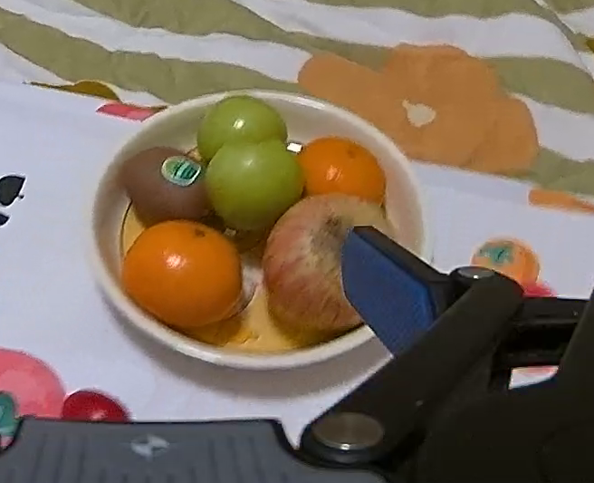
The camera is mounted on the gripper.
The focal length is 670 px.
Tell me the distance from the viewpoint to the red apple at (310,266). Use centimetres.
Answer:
33 centimetres
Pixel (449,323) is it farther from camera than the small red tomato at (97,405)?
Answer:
no
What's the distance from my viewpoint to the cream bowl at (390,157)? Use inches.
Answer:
17 inches
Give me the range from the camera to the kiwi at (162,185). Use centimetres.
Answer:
38 centimetres
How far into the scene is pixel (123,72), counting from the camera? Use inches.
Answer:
31 inches
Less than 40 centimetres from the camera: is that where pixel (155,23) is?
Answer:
no
